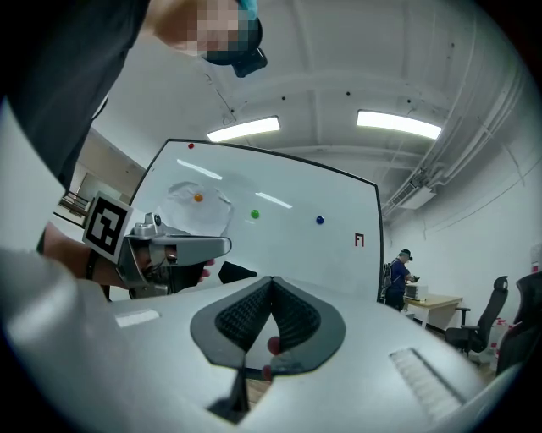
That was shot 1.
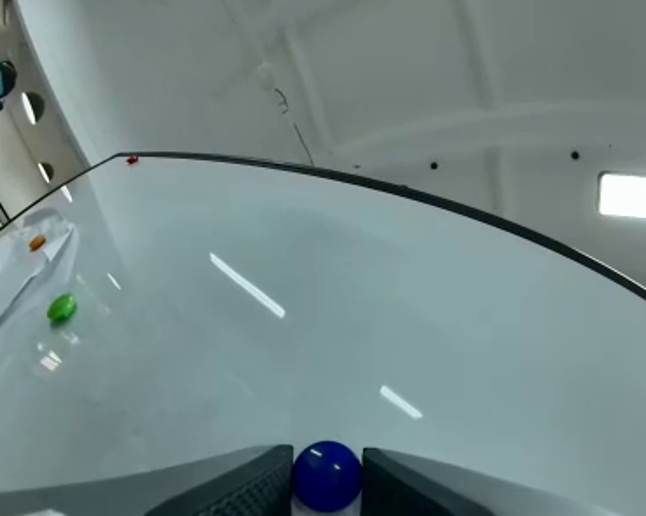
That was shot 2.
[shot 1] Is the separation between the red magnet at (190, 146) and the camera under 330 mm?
No
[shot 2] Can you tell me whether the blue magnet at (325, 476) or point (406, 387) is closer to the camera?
The blue magnet at (325, 476)
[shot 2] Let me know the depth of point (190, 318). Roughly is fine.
161 mm
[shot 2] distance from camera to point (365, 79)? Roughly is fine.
1978 mm
